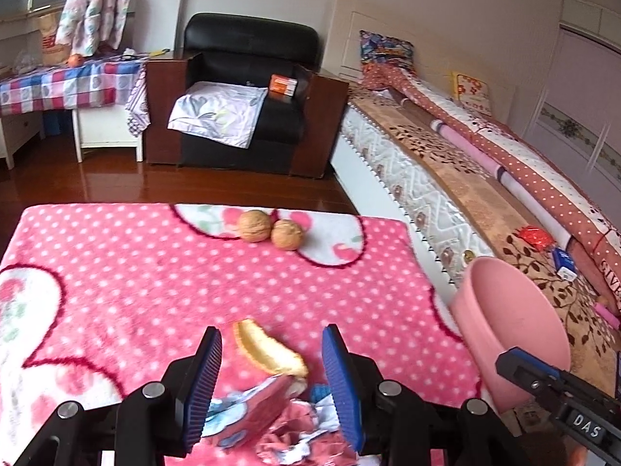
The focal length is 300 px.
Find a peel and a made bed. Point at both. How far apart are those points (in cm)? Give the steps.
Peel: pixel (269, 352), depth: about 23.7 cm
Made bed: pixel (493, 182), depth: about 71.8 cm
Offset across the image: about 75.1 cm
Depth offset = 71.8 - 23.7 = 48.1 cm
Distance = sqrt(offset across the image^2 + depth offset^2) = sqrt(75.1^2 + 48.1^2) = 89.2 cm
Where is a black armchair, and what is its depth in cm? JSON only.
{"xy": [283, 122], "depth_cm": 126.6}
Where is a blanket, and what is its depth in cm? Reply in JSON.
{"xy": [121, 298], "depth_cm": 24.9}
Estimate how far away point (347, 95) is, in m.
1.242
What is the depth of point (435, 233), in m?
0.744
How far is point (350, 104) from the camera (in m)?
1.230
